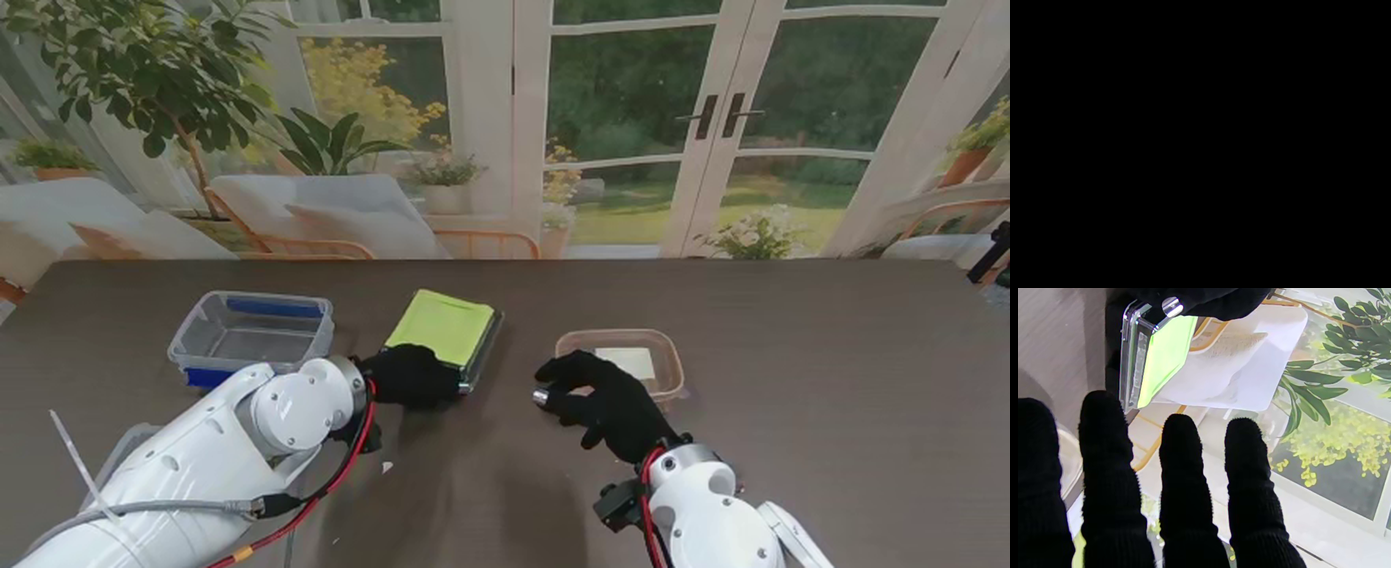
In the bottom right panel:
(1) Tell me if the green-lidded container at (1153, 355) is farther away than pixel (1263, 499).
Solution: yes
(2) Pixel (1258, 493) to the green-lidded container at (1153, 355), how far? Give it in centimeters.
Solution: Close to 26.1 centimeters.
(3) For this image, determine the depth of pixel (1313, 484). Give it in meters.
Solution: Somewhere near 0.498 meters.
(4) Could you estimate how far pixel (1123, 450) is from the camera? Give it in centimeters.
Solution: Somewhere near 8.6 centimeters.
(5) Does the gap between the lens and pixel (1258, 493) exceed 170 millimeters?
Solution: no
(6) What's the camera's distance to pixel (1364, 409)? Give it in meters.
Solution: Approximately 0.558 meters.
